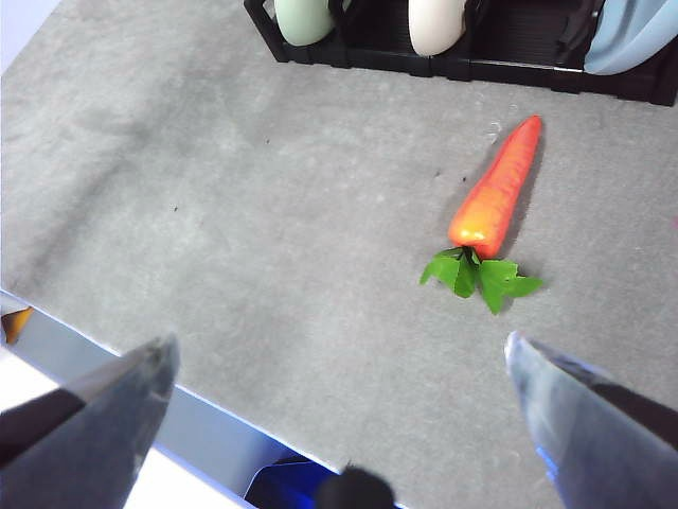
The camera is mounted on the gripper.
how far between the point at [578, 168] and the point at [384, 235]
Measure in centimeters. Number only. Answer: 16.4
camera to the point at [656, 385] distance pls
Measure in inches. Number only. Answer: 12.0
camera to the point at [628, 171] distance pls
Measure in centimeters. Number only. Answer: 36.8
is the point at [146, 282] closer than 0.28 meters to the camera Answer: no
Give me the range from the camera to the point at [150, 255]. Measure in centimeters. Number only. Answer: 48.9
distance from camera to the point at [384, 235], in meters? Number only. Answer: 0.411
